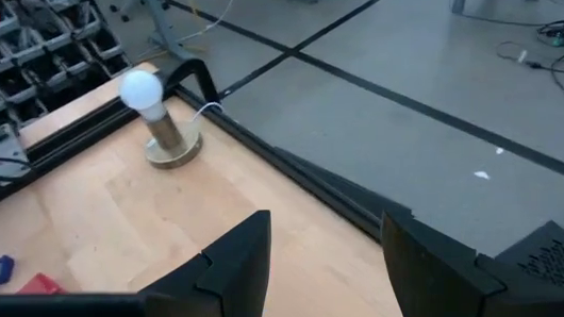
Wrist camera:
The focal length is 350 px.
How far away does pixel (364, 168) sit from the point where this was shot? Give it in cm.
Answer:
About 158.0 centimetres
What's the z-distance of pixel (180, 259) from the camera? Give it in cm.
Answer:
About 45.5 centimetres
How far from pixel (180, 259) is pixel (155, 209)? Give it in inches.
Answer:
About 4.0 inches
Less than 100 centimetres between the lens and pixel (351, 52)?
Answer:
No
